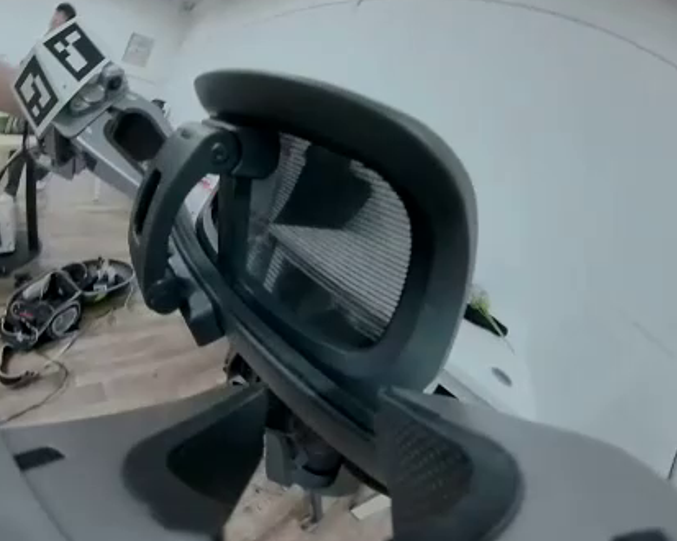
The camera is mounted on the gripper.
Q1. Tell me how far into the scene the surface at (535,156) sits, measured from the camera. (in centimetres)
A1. 77.7 centimetres

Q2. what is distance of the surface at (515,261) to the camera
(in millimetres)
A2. 868 millimetres

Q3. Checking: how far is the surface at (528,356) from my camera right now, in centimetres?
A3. 84.8 centimetres

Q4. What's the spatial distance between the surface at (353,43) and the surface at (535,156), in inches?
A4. 47.7 inches

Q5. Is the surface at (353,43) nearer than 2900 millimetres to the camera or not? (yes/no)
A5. Yes

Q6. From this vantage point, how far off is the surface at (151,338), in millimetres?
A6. 992 millimetres

